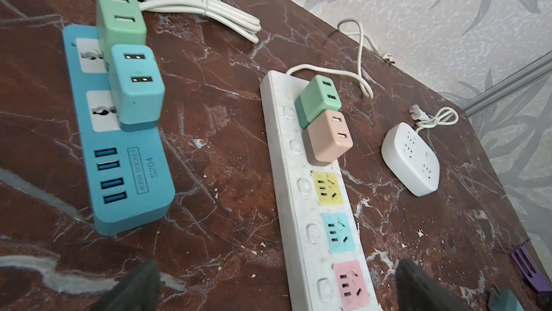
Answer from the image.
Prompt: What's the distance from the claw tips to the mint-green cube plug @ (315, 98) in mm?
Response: 196

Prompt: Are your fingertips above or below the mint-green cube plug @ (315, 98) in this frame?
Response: Below.

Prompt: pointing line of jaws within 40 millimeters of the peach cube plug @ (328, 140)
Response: No.

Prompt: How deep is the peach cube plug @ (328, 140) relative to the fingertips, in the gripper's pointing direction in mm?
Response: 151

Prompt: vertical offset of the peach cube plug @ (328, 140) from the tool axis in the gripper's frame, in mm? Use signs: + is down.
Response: 26

